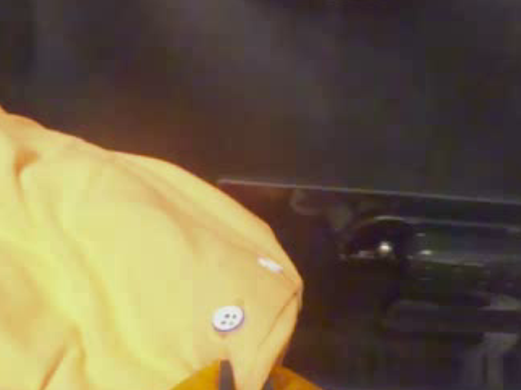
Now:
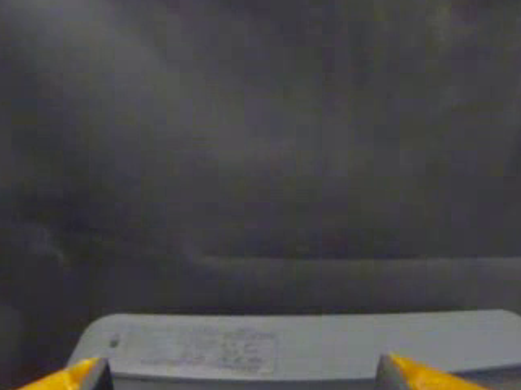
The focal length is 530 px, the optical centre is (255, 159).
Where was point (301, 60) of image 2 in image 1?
[452, 106]
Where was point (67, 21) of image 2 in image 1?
[227, 38]
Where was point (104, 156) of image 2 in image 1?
[241, 168]
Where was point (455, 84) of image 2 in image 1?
out of view
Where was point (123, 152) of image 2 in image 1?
[262, 168]
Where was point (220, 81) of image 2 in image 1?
[372, 116]
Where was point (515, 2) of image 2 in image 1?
out of view
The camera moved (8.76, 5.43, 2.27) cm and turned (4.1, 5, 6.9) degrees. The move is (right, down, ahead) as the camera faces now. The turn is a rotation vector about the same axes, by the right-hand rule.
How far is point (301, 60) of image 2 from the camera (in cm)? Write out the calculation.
In image 1: (452, 106)
Lens distortion: too large to triangulate
Depth by eye ≈ 42.5 cm
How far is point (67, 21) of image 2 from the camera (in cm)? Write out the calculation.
In image 1: (227, 38)
Lens distortion: too large to triangulate
Depth by eye ≈ 42.2 cm
